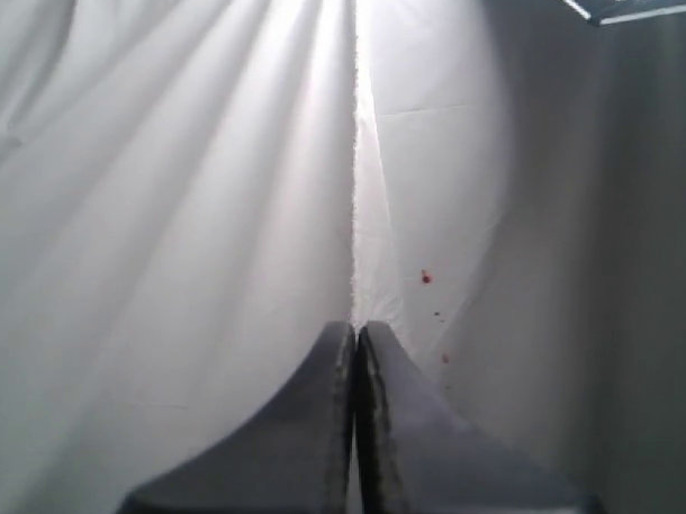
Not the pixel distance, the real one: how far is point column 321, row 432 from point column 541, row 502? Answer in a sentence. The distance of point column 321, row 432 from point column 541, row 502 is about 29 mm.
Tell me how far into the scene point column 449, row 432 sits, measured from the camera. Answer in a sentence. Point column 449, row 432 sits 74 mm from the camera.
In the actual world, point column 447, row 421 is how far from point column 412, row 439? Answer in a sentence. The distance from point column 447, row 421 to point column 412, row 439 is 8 mm.
Looking at this photo, what's the depth of point column 541, row 502? Answer in a sentence. The camera is separated from point column 541, row 502 by 55 mm.
camera to point column 447, row 421 distance pls
Answer in a sentence. The camera is separated from point column 447, row 421 by 78 mm.
